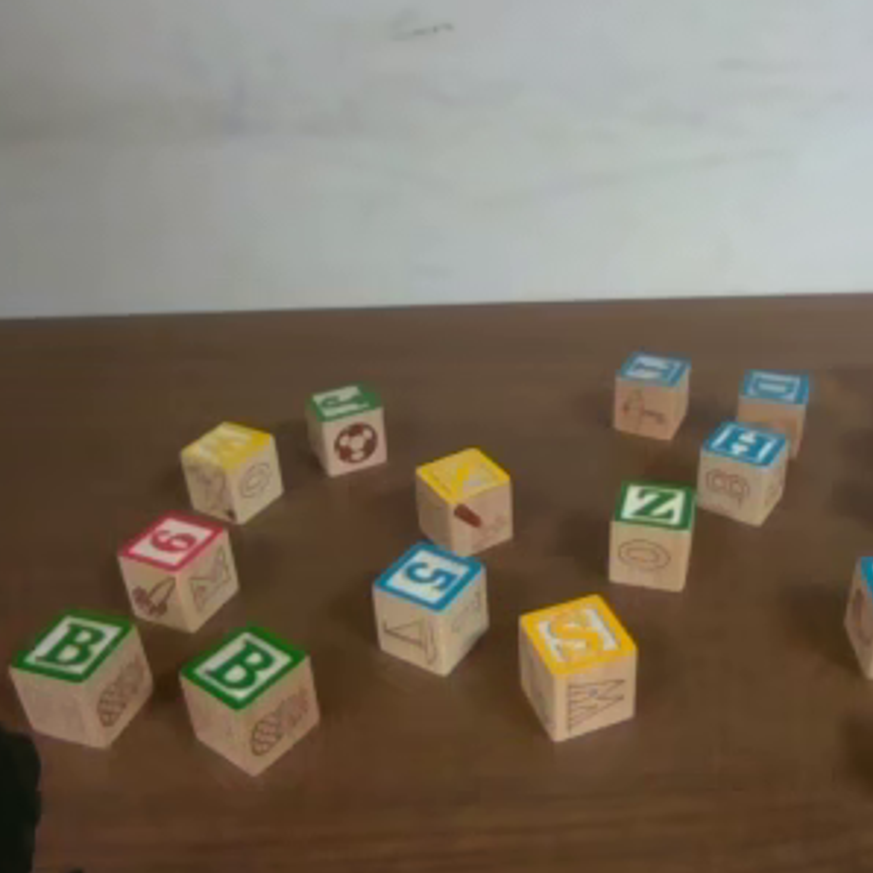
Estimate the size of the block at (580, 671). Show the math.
Real size ≈ 4.1 cm
Edges: (561, 603), (596, 727)
Size in the image = √((596 − 561)² + (727 − 603)²) = 129 px
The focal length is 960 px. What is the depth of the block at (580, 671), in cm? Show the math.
Distance = focal length × real size ÷ size in the image = 960 × 4.1 ÷ 129 = 30.5 cm
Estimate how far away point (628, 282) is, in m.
0.619
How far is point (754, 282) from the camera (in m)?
0.619
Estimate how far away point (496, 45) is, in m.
0.545
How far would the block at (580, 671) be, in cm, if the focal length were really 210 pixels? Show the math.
Distance = focal length × real size ÷ size in the image = 210 × 4.1 ÷ 129 = 6.7 cm
